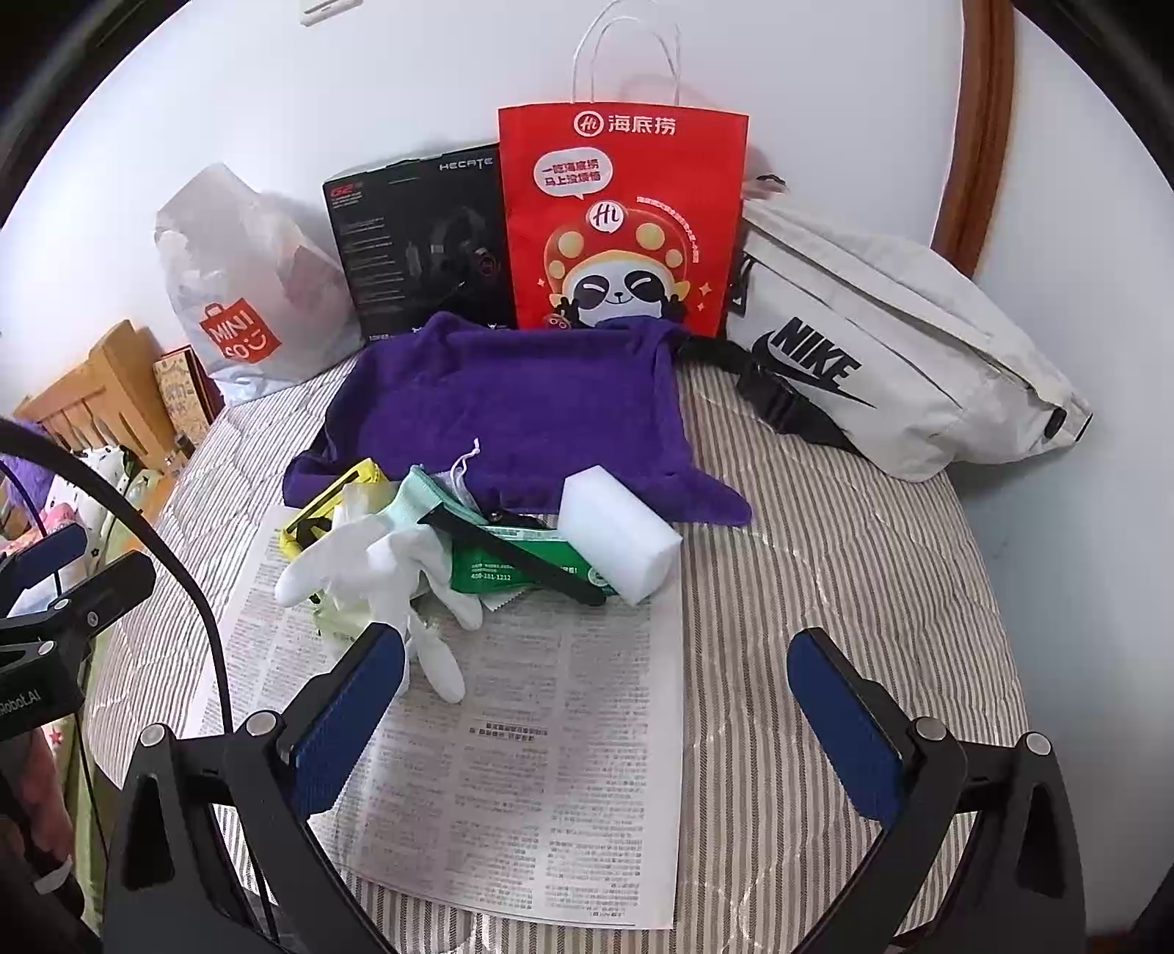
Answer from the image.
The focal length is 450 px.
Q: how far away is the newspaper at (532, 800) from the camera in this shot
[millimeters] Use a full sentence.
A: The distance between the lens and the newspaper at (532, 800) is 215 millimeters.
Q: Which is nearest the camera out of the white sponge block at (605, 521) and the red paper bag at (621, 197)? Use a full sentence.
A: Of the white sponge block at (605, 521) and the red paper bag at (621, 197), the camera is closer to the white sponge block.
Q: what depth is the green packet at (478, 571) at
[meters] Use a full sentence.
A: Measured from the camera, the green packet at (478, 571) is 0.29 meters away.
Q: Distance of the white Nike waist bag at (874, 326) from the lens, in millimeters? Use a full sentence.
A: The white Nike waist bag at (874, 326) lies at roughly 315 millimeters from the camera.
